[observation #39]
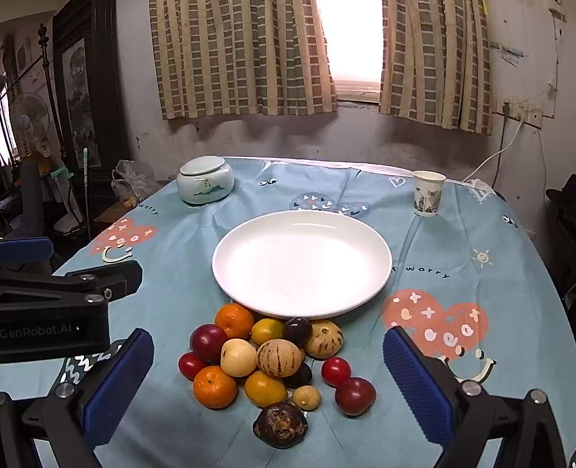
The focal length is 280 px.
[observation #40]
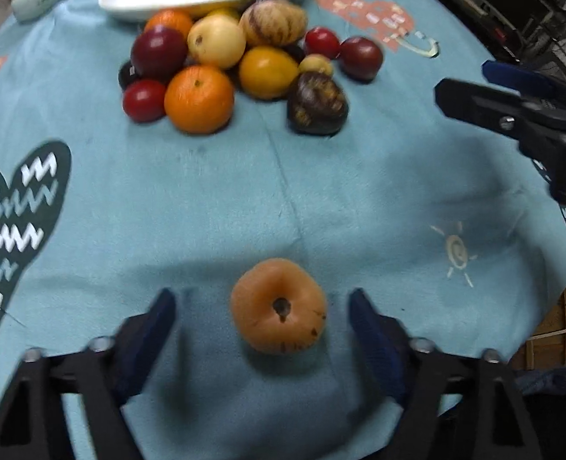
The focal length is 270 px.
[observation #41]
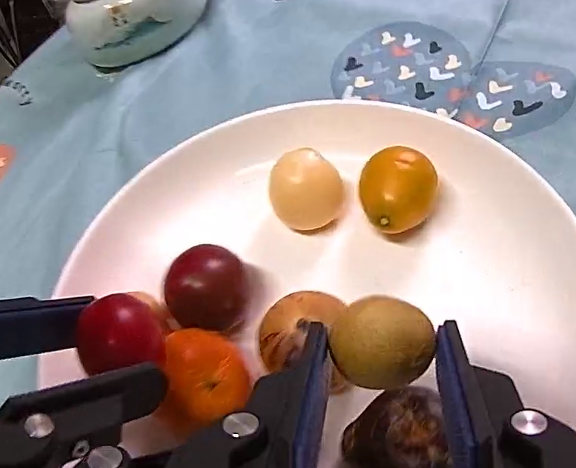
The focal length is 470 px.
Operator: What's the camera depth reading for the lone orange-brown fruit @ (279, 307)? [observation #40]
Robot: 11.0 cm
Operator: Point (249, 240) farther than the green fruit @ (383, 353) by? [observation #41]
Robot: 12.4 cm
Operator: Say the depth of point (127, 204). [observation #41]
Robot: 24.2 cm
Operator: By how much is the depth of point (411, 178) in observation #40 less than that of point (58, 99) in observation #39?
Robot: 109.4 cm
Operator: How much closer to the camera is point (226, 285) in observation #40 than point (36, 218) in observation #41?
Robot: 16.5 cm
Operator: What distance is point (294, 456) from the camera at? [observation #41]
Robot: 7.7 cm
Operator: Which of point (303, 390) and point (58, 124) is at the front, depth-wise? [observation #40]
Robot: Point (303, 390)
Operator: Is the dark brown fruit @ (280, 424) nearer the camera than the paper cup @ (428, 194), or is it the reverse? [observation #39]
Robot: The dark brown fruit
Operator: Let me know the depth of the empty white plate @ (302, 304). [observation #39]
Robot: 34.7 cm
